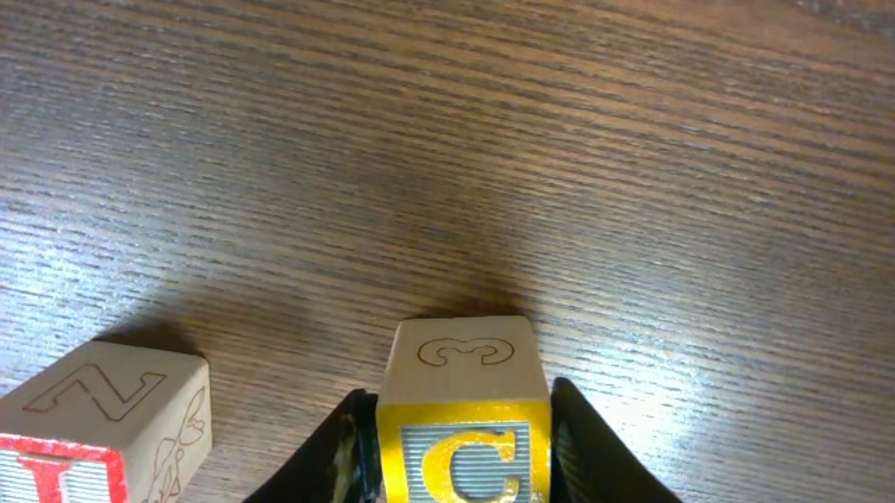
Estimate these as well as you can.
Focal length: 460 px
Question: Looking from the camera, on which side of the partly cropped yellow block at pixel (464, 397) would you fail to find the cube at pixel (106, 419), right or left?
(1) right
(2) left
Answer: (1)

Question: Seen from the camera, is the motion right or left when the hand shifts sideways from where the partly cropped yellow block at pixel (464, 397) is to where the cube at pixel (106, 419) is?
(1) left
(2) right
Answer: (1)

